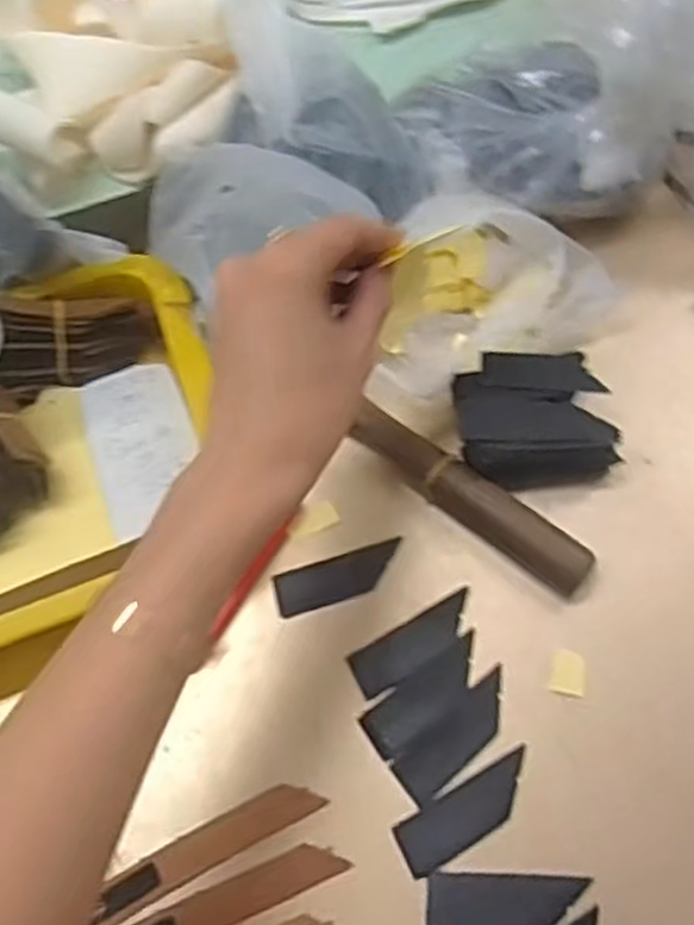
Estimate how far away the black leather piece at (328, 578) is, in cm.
42.9
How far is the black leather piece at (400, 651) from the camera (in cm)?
41.2
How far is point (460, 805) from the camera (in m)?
0.371
